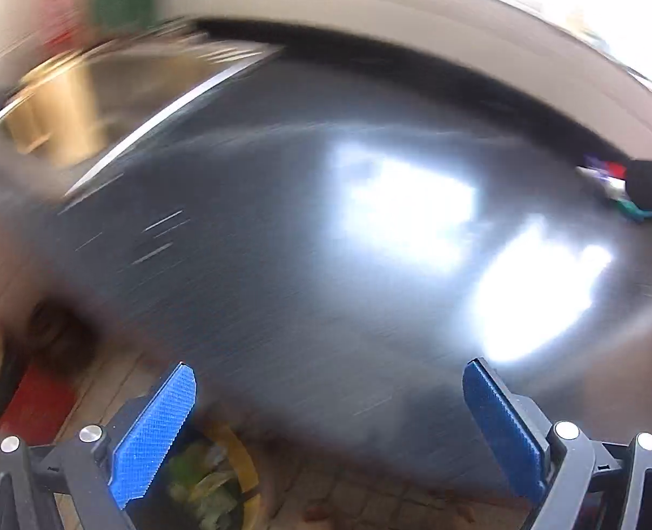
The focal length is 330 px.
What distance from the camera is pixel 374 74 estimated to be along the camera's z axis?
16.74 inches

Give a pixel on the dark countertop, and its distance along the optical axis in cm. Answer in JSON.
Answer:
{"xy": [324, 243], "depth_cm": 23.6}

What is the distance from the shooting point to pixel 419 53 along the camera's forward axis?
0.428 metres

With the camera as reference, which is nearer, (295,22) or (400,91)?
(400,91)

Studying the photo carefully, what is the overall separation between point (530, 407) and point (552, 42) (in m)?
0.523

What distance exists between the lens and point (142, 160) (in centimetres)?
27.5

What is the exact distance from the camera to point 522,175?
322 mm

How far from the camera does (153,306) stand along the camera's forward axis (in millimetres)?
195

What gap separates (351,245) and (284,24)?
1.552ft

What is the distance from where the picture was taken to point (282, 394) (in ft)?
0.572

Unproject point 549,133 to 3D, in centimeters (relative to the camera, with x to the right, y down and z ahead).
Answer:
(35.8, -21.3, 41.3)

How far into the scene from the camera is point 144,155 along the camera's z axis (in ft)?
0.917

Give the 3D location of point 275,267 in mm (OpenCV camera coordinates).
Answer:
(-34, 2, 221)

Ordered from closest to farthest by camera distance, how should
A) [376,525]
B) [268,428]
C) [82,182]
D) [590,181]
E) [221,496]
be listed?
[268,428] < [82,182] < [590,181] < [221,496] < [376,525]

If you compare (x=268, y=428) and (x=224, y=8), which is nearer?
(x=268, y=428)

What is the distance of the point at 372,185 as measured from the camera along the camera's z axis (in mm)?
277

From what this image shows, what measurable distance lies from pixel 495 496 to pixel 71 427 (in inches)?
44.75

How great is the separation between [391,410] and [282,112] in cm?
30.9
